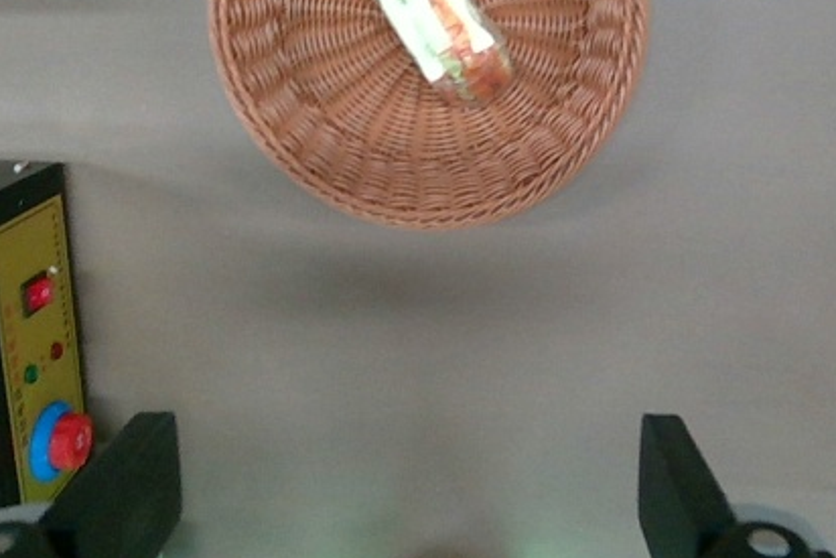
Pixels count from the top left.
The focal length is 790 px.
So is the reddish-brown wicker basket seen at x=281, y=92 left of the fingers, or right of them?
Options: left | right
left
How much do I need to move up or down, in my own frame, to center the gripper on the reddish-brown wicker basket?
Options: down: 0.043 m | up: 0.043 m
up: 0.043 m
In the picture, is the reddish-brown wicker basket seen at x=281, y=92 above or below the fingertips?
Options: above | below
above
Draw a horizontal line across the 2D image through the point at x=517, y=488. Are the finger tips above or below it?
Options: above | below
above
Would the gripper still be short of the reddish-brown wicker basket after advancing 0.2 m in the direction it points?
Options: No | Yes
Yes
